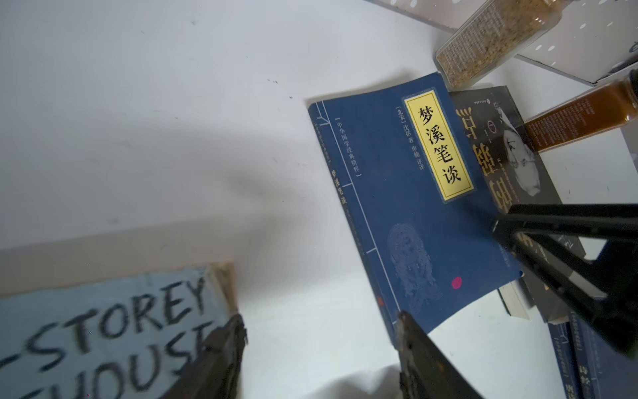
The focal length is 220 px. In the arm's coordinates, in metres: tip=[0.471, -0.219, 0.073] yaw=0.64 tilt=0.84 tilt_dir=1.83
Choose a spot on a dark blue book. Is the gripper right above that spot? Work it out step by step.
Dark blue book: pixel (559, 331)
Spot straight below the gripper: (284, 303)
Error right in the picture: about 0.279 m
Error up in the picture: about -0.039 m
Picture right, in the arm's axes = (cos(yaw), sin(yaw)) = (cos(0.64), sin(0.64)) = (0.802, 0.597)
Picture up, in the arm's axes = (-sin(yaw), cos(yaw)) = (-0.597, 0.802)
Move = error right * picture right + error up * picture up = 0.279 * (0.802, 0.597) + (-0.039) * (-0.597, 0.802) = (0.247, 0.135) m
Goal = tip + move = (0.471, -0.219) + (0.247, 0.135) = (0.718, -0.084) m
Distance to move = sqrt(0.247^2 + 0.135^2) = 0.281 m
Lined up (within 0.02 m)? 0.281 >= 0.02, so no
